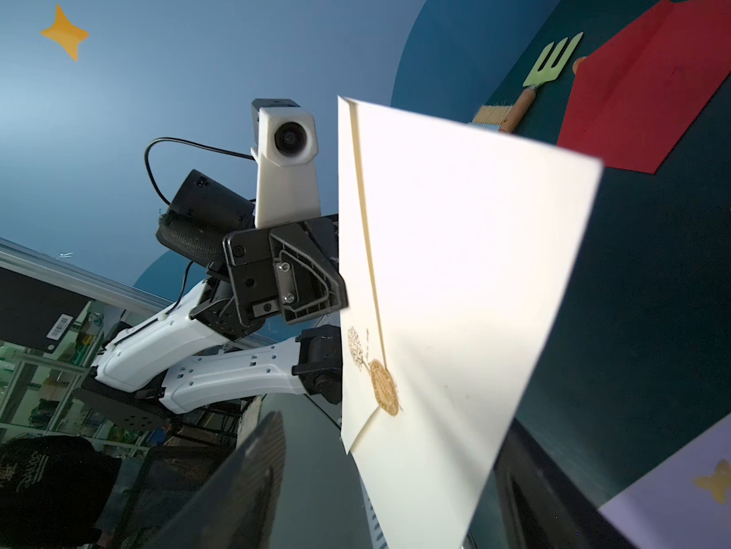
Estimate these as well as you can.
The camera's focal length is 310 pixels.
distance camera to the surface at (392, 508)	6.4 in
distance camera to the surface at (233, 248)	8.0 in
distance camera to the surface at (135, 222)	24.8 in
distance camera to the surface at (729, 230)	9.6 in
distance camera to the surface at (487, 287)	2.7 in
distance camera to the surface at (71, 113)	20.6 in
